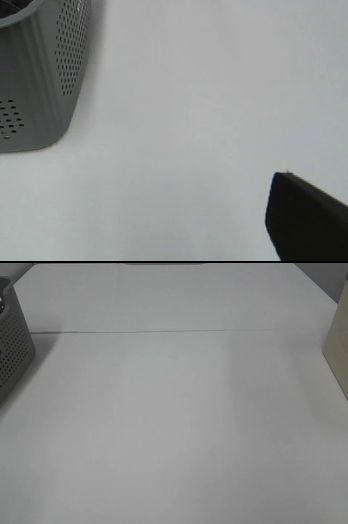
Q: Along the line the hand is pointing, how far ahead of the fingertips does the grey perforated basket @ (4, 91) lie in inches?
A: Approximately 9 inches.
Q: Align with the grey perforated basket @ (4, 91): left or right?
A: I'd say left.
